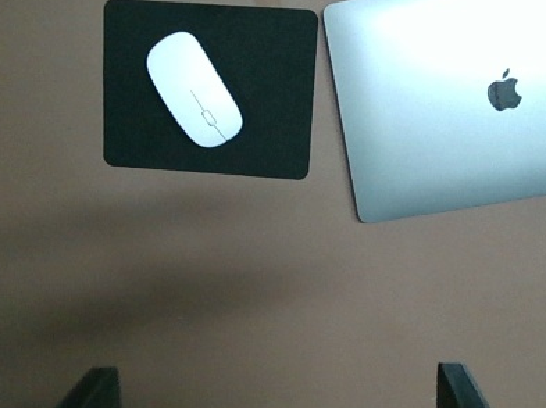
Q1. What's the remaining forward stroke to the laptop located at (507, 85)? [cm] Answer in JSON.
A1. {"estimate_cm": 34.6}

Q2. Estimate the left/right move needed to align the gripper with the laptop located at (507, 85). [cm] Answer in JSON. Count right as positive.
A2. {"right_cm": 18.8}

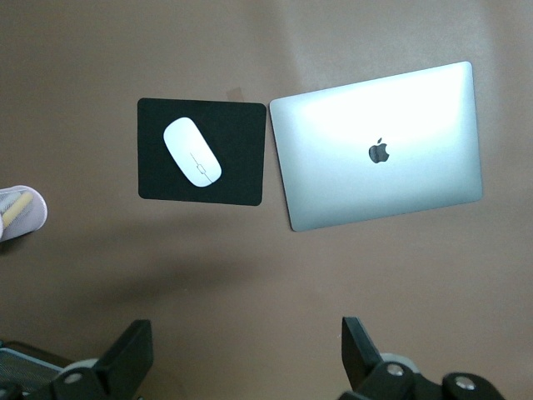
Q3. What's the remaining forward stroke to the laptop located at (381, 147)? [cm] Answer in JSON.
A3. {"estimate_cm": 34.3}

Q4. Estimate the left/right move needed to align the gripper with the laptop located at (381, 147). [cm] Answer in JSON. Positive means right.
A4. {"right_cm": 18.3}

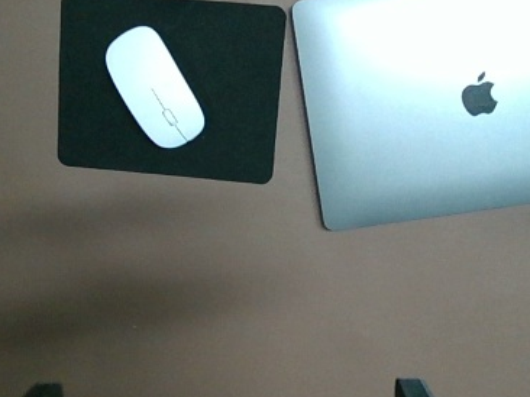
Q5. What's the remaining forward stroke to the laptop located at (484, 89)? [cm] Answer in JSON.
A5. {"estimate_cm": 34.4}

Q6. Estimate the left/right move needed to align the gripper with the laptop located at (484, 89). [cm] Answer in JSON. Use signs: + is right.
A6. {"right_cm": 20.2}

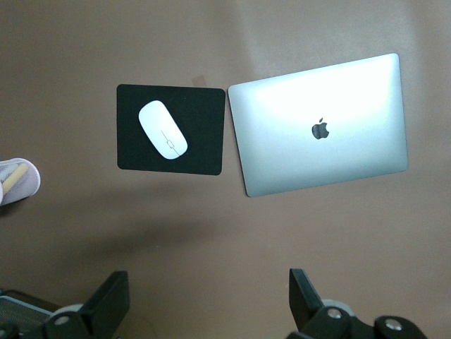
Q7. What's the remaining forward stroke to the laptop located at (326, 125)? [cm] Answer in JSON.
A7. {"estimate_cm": 34.4}

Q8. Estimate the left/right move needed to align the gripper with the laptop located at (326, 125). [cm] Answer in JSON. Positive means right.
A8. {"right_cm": 19.0}

